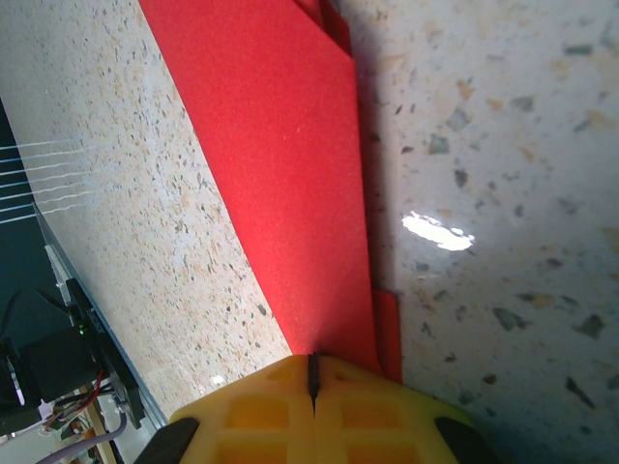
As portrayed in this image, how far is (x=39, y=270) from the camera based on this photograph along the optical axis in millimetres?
615

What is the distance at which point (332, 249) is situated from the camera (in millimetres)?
75

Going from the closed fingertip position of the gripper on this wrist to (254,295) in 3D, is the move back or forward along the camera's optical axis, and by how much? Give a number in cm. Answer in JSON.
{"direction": "forward", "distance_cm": 1.7}

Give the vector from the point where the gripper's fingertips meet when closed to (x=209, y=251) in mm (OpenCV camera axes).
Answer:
(-35, -29, 33)

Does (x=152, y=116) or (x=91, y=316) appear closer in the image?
(x=152, y=116)

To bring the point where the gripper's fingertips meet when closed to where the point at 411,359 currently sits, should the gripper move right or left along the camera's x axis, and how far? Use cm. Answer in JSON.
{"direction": "right", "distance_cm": 1.7}

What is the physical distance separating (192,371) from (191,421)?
136mm

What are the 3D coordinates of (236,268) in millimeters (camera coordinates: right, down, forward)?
(-22, 10, 114)

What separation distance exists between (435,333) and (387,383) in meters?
0.017

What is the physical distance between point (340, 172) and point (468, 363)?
38 millimetres

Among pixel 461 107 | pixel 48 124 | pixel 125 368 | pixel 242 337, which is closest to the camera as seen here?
pixel 461 107

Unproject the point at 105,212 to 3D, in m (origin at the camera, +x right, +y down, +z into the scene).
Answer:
(-0.123, -0.014, 0.225)

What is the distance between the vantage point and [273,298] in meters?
0.099

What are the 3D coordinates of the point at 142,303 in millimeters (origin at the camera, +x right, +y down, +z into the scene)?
(-99, 40, 223)

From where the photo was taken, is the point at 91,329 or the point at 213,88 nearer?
the point at 213,88

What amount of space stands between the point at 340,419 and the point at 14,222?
0.685 meters

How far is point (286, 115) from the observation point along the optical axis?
0.235 feet

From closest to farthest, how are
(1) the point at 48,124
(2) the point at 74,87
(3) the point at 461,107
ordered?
(3) the point at 461,107
(2) the point at 74,87
(1) the point at 48,124

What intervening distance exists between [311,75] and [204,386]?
0.160 meters

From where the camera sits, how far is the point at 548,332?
0.164 ft

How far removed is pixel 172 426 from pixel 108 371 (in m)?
0.385

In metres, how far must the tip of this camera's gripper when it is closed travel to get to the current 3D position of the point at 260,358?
0.033

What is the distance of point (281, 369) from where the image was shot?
0.081 metres

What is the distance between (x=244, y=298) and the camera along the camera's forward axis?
11.7cm

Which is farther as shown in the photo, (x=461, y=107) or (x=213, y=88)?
(x=213, y=88)

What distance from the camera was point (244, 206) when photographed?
3.72 inches

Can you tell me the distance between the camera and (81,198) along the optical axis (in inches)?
10.66
